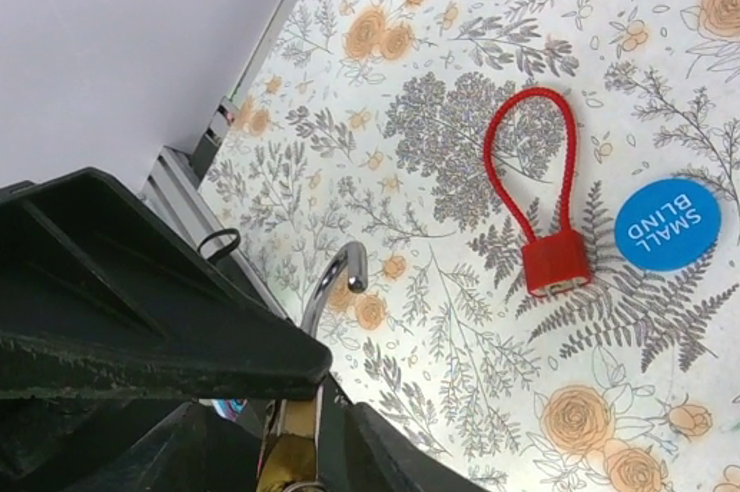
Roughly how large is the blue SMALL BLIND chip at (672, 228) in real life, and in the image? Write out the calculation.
Actual size ~ 4.9 cm
Edge pixels: (636, 192), (701, 257)
Apparent size = sqrt((701 - 636)**2 + (257 - 192)**2) = 92 px
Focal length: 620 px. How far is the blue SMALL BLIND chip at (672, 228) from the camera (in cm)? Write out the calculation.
Depth = focal length * actual size / apparent size = 620 * 4.9 / 92 = 33.0 cm
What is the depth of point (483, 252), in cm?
41.4
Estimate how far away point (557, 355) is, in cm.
36.8
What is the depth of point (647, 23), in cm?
35.3
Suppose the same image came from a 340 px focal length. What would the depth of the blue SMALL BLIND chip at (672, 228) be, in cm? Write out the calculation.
Depth = focal length * actual size / apparent size = 340 * 4.9 / 92 = 18.1 cm
